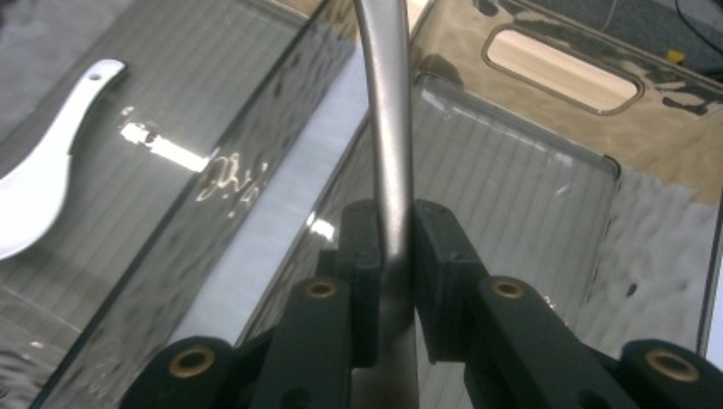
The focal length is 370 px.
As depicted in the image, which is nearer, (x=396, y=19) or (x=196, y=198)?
(x=396, y=19)

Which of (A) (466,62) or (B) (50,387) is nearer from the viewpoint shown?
(B) (50,387)

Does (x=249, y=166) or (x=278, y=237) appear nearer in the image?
(x=249, y=166)

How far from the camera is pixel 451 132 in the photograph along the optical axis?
0.239 meters

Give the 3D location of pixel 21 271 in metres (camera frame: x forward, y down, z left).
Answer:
(0.196, 0.035, 0.181)

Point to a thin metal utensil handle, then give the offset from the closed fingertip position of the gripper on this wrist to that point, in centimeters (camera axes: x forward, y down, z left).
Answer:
(386, 128), offset (-1.7, -2.8, 0.2)

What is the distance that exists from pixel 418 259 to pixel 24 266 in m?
0.223

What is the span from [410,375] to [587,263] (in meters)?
0.182

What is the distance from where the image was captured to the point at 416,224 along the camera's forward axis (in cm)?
9.2

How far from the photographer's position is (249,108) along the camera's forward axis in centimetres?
15.4

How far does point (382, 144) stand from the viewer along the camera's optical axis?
94 millimetres

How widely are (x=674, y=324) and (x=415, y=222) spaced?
13.8 cm

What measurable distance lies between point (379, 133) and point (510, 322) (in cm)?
5.5

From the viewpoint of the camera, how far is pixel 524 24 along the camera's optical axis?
7.39 inches

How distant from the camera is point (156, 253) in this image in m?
0.139

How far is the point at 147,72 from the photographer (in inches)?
9.26

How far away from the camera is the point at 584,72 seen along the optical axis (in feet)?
0.641

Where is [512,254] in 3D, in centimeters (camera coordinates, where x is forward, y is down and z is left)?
(22.0, 2.9, -9.1)
